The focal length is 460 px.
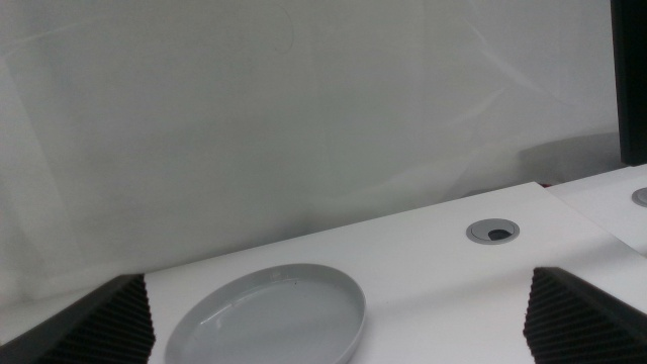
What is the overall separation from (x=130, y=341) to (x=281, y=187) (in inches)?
19.78

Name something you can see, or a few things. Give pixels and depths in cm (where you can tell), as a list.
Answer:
- round cable grommet (494,232)
- grey bowl (269,313): 46.1 cm

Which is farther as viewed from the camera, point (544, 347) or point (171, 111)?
point (171, 111)

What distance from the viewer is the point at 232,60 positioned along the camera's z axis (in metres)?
0.55

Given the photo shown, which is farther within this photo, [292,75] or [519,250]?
[292,75]

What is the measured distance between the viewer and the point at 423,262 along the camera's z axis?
0.50 metres

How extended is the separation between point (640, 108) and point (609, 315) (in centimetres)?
40.5

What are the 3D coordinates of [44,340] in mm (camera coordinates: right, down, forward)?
(-51, 29, 84)

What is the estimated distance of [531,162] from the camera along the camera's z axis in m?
0.67

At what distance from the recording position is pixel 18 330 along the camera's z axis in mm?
557

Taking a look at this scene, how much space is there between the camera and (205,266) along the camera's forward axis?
1.983 feet

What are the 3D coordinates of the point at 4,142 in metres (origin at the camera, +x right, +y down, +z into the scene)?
(-0.383, -0.047, 0.551)

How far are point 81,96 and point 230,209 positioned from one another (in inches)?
8.76

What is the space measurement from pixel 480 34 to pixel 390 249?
0.986ft

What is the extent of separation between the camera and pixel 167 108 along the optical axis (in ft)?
1.82

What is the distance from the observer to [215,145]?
0.58 metres

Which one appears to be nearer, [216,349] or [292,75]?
[216,349]

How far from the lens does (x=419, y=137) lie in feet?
2.04
